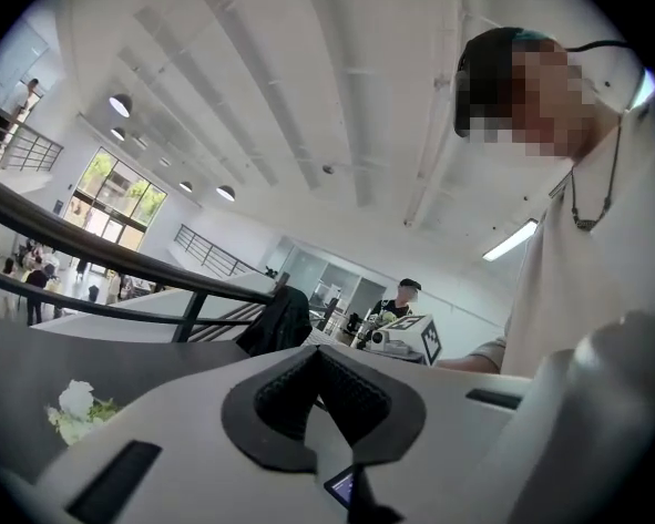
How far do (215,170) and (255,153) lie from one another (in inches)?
83.57

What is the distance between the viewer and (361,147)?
2504mm

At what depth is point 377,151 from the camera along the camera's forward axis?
7.974 feet

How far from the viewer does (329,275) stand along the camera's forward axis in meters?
5.363

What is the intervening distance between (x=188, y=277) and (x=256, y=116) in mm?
3699

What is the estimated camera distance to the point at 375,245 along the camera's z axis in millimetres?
3692

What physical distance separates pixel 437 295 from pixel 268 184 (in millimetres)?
5193

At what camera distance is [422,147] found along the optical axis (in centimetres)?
177.7

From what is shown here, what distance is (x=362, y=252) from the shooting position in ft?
12.238

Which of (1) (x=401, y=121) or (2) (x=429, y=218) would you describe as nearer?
(1) (x=401, y=121)

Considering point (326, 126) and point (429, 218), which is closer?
point (326, 126)

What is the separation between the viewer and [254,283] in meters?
2.826

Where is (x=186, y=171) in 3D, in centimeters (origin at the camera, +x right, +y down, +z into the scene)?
(-495.3, -326.9, 441.0)

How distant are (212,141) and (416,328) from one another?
5.625 meters

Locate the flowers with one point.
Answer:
(79, 410)

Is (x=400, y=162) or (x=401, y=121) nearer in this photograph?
(x=401, y=121)

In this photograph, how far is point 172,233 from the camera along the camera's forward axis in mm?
4867

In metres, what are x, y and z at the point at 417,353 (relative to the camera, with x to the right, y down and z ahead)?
(0.120, 0.122, 0.193)
